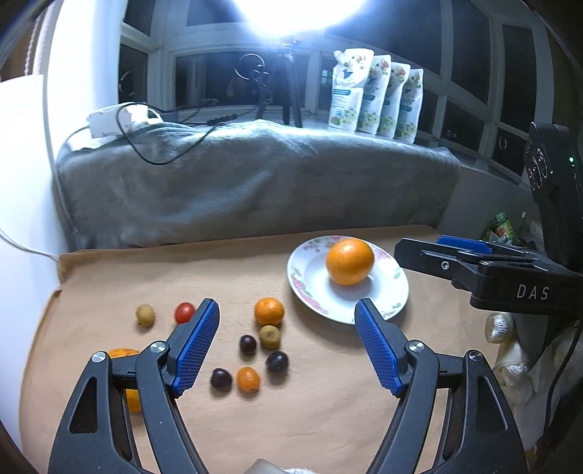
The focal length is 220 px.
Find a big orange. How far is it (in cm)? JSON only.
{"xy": [349, 261], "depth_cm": 28.8}
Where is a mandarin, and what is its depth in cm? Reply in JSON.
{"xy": [268, 311], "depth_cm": 24.9}
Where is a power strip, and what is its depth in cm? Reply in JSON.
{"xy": [112, 122], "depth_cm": 23.3}
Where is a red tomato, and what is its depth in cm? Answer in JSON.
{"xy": [184, 312], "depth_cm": 24.0}
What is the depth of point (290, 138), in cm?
30.3
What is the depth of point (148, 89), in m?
0.655
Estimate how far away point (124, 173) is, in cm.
26.5
